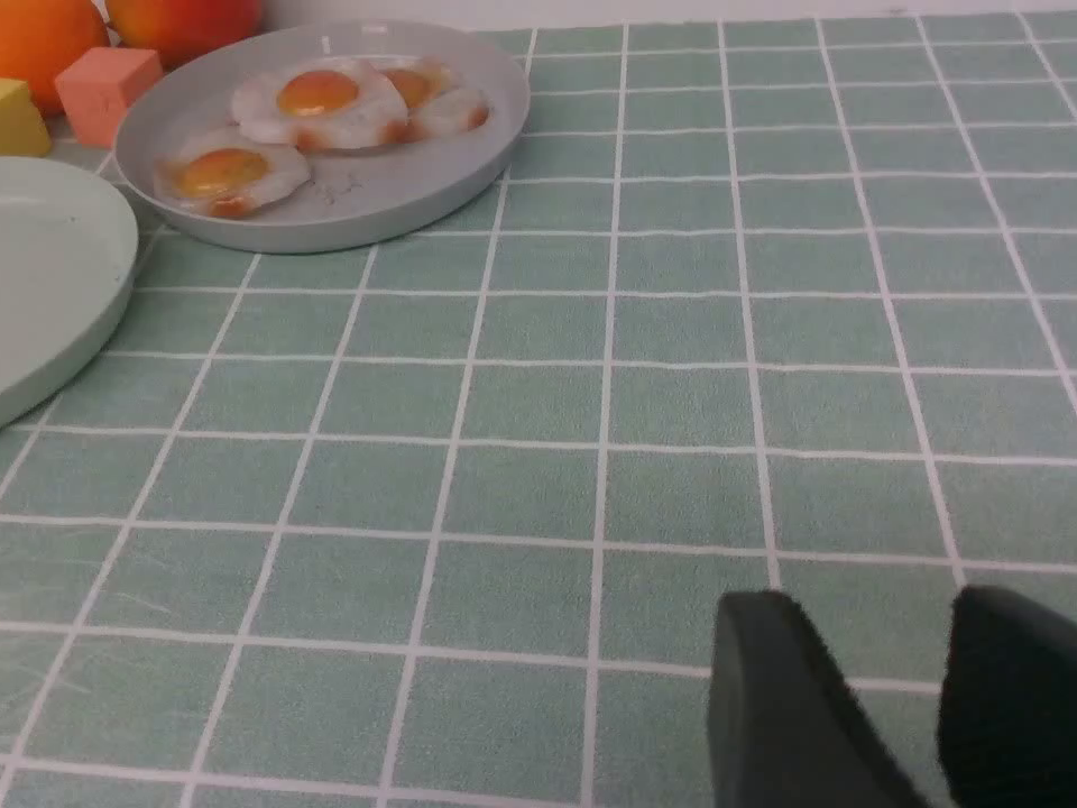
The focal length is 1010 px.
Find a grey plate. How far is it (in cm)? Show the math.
Pixel: (378, 194)
Edge pixels: (120, 171), (529, 103)
Size in pixels = sqrt((529 - 120)^2 + (171 - 103)^2) = 415 px
True size ≈ 18.3 cm
Depth = focal length * true size / size in pixels = 1010 * 18.3 / 415 = 44.5 cm
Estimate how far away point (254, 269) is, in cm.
40.9
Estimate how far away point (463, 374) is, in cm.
35.1
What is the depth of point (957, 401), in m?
0.32
